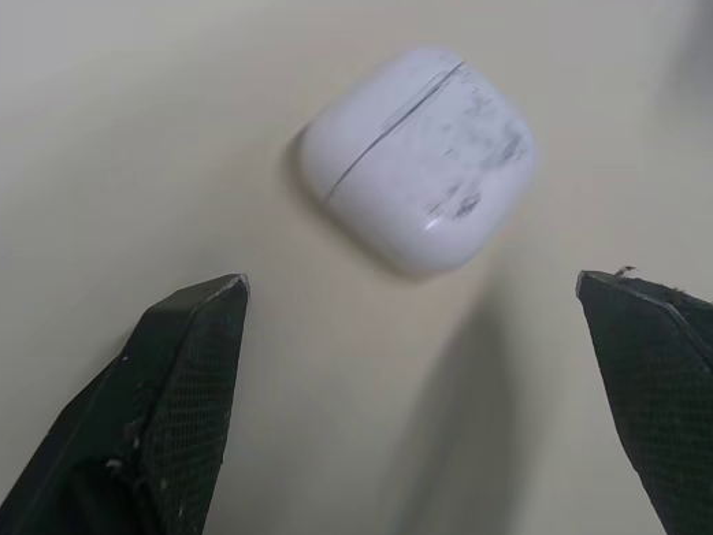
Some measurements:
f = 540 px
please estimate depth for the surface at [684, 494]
~6.8 cm
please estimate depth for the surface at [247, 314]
~10.8 cm
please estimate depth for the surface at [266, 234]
~11.7 cm
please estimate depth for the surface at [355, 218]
~11.1 cm
